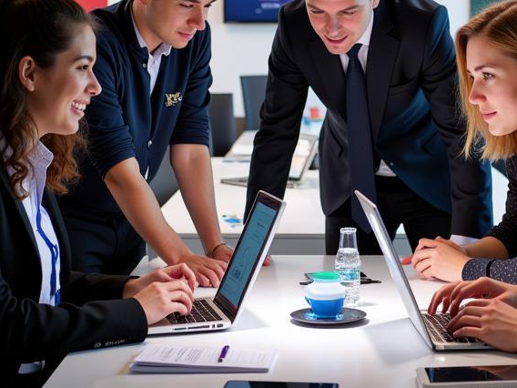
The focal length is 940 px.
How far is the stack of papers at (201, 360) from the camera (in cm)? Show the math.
Edge pixels: (133, 358), (275, 358)
Actual size ≈ 24.6 cm
Size in the image = 275 − 133 = 142 px
Distance = focal length × actual size ÷ size in the image = 940 × 24.6 ÷ 142 = 162.8 cm
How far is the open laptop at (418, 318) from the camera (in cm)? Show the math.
Edge pixels: (354, 193), (479, 350)
Actual size ≈ 37.8 cm
Size in the image = √((479 − 354)² + (350 − 193)²) = 201 px
Distance = focal length × actual size ÷ size in the image = 940 × 37.8 ÷ 201 = 176.8 cm
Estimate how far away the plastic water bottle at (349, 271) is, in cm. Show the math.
Edge pixels: (346, 227), (349, 306)
Actual size ≈ 18.8 cm
Size in the image = √((349 − 346)² + (306 − 227)²) = 79 px
Distance = focal length × actual size ÷ size in the image = 940 × 18.8 ÷ 79 = 223.7 cm
